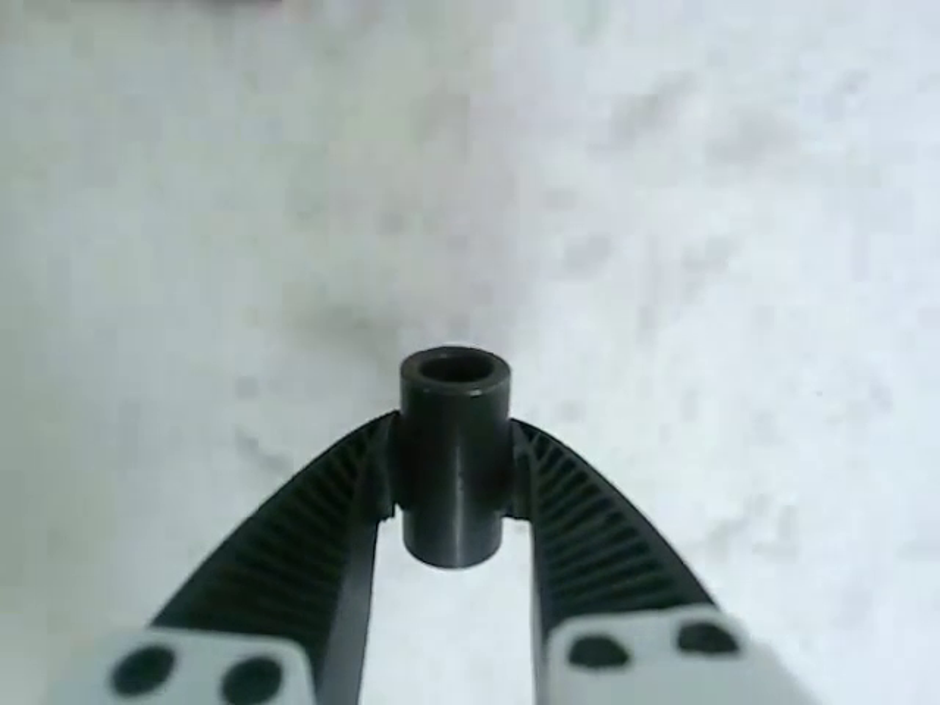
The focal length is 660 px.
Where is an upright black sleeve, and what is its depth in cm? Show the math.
Pixel: (457, 470)
Edge pixels: (448, 567), (455, 347)
Size in pixels = sqrt((455 - 448)^2 + (567 - 347)^2) = 220 px
Physical size ≈ 4.3 cm
Distance from the camera = focal length * physical size / size in pixels = 660 * 4.3 / 220 = 12.9 cm
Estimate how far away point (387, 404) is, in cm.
16.7
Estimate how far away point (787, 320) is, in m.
0.16
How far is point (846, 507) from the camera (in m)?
0.18
